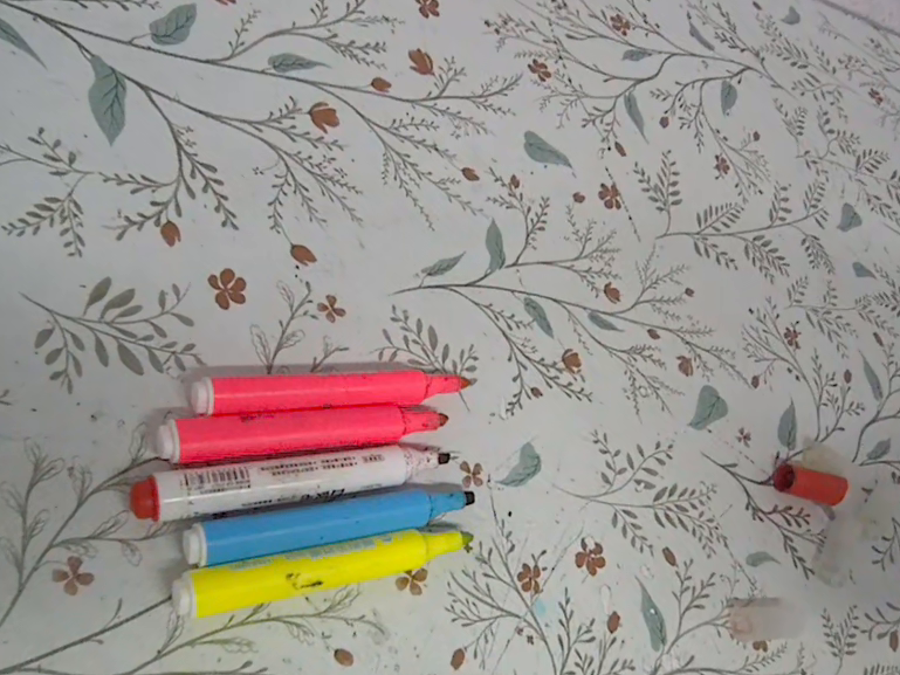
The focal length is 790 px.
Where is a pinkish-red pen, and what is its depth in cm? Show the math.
Location: (320, 429)
Opposite edges: (155, 442), (442, 423)
Apparent span = sqrt((442 - 155)**2 + (442 - 423)**2) = 288 px
Physical span ~ 11.8 cm
Distance from the camera = focal length * physical span / apparent span = 790 * 11.8 / 288 = 32.4 cm
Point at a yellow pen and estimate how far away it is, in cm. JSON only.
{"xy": [258, 580], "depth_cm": 28.3}
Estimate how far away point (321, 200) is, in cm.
36.4
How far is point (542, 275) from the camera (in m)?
0.41
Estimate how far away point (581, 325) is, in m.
0.41
